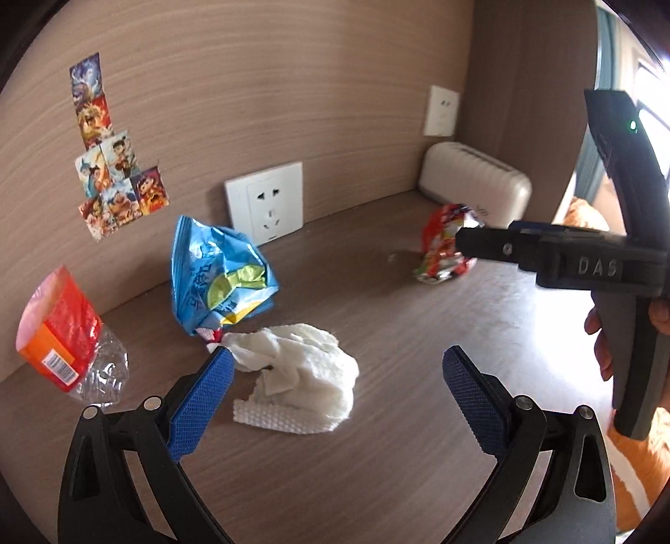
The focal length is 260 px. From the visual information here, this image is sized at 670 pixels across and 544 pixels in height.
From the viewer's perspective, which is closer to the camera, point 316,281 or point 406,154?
point 316,281

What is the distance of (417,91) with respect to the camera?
0.275m

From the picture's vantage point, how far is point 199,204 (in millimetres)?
214

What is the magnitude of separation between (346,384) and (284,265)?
149mm

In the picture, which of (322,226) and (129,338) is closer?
(129,338)

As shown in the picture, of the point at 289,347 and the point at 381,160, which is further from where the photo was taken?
the point at 381,160

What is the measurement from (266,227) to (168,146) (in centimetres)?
13.9

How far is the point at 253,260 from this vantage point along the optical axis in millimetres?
190

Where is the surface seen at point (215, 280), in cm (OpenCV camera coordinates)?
(-8.7, 0.1, 17.3)

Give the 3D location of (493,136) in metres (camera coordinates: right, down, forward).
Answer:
(0.271, -0.245, 0.329)

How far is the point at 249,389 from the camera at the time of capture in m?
0.167

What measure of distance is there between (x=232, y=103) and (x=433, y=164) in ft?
0.991

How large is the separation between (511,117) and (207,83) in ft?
1.406

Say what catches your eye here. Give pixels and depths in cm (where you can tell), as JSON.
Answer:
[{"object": "orange label", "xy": [63, 335]}, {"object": "brown wooden desk", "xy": [377, 481], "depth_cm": 12.5}, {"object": "orange bedspread", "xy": [586, 214]}, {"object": "crumpled white tissue", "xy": [297, 377], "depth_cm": 15.1}, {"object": "blue snack bag", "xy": [217, 276], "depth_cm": 17.3}]

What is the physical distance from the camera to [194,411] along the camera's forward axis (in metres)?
0.072

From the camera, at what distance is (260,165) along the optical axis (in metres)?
0.230

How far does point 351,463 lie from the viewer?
13.4 cm

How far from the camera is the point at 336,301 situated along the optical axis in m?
0.230
